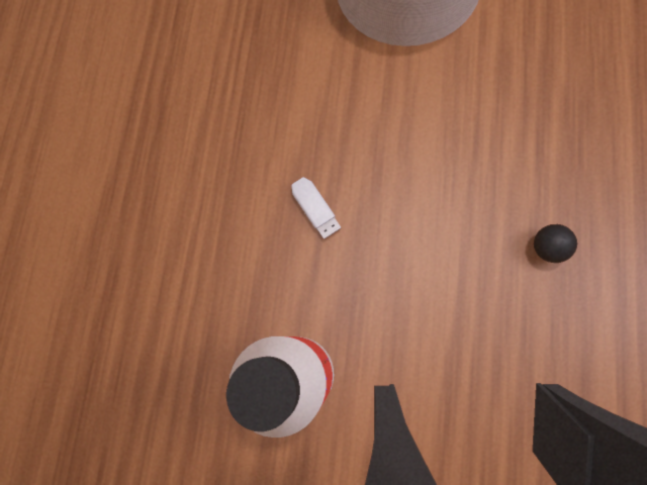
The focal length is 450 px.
Relative to the hand, does the bottle located at (279, 385) fall on the left or right?
[1] right [2] left
-> [2] left
distance from camera to the bottle located at (279, 385)?
[1] 13 centimetres [2] 27 centimetres [3] 19 centimetres [4] 9 centimetres
-> [3] 19 centimetres
Where is the plug located at (315, 207) relative to my fingertips, in my own frame?
[1] right 4 centimetres, up 3 centimetres, forward 21 centimetres [2] left 4 centimetres, up 3 centimetres, forward 21 centimetres [3] right 4 centimetres, down 3 centimetres, forward 21 centimetres [4] left 4 centimetres, down 3 centimetres, forward 21 centimetres
-> [2] left 4 centimetres, up 3 centimetres, forward 21 centimetres
How should the jaws travel relative to themselves to get to the ball located at (555, 244)?
[1] right 11 centimetres, up 1 centimetre, forward 18 centimetres [2] left 11 centimetres, up 1 centimetre, forward 18 centimetres
-> [1] right 11 centimetres, up 1 centimetre, forward 18 centimetres
quick one: wrist camera frame, up or down for the fingers to point at point (91, 98)
[1] down [2] up
-> [2] up
